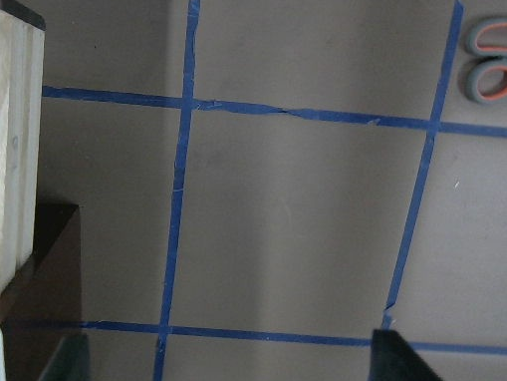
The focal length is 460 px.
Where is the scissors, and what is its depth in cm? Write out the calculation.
Location: (487, 50)
Opposite edges: (487, 19), (487, 103)
Apparent size = 103 - 19 = 84 px
Real size ≈ 7.6 cm
Distance = focal length * real size / apparent size = 460 * 7.6 / 84 = 41.6 cm
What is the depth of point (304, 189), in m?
0.46
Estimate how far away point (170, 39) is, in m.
0.42
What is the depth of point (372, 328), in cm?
50.0
